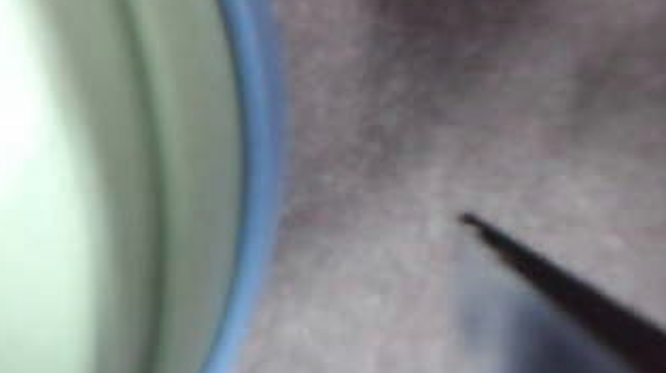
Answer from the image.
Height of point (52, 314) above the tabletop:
3.2 centimetres
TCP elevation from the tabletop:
4.6 centimetres
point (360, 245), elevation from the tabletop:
0.0 centimetres
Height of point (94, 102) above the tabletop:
8.1 centimetres
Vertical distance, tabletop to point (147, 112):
7.3 centimetres
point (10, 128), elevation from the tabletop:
2.3 centimetres
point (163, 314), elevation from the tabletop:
7.1 centimetres
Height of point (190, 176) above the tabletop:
6.8 centimetres
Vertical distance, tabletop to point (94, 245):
8.4 centimetres
